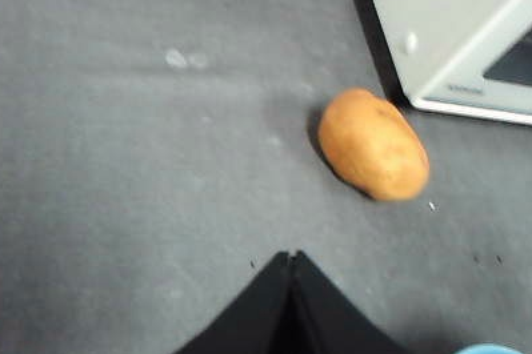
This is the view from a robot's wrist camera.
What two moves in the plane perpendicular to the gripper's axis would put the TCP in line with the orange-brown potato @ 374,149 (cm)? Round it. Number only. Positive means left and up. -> -6, -8
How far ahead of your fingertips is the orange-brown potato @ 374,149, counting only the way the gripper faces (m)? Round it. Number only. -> 0.30
